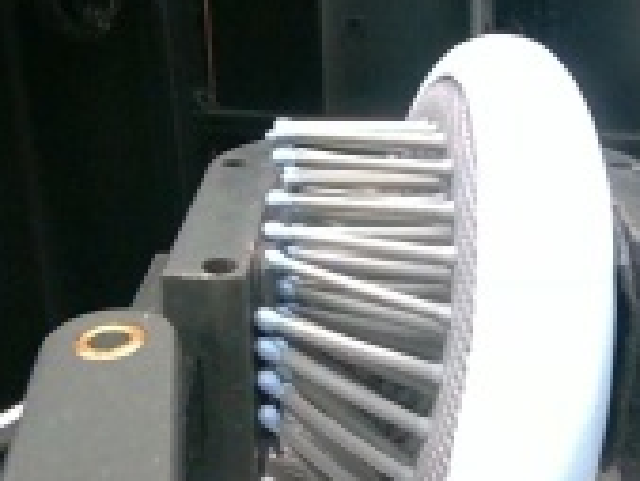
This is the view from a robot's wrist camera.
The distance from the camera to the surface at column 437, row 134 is 0.11 metres.
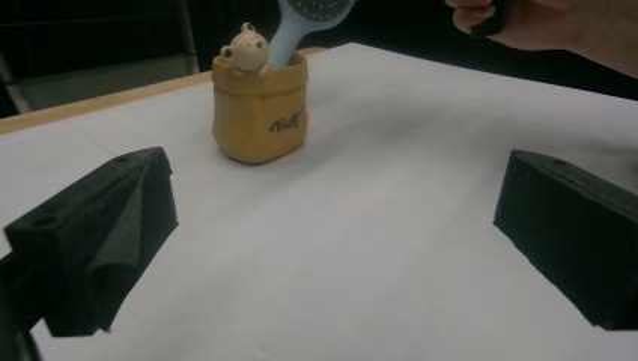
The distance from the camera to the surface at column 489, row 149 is 0.32 metres.
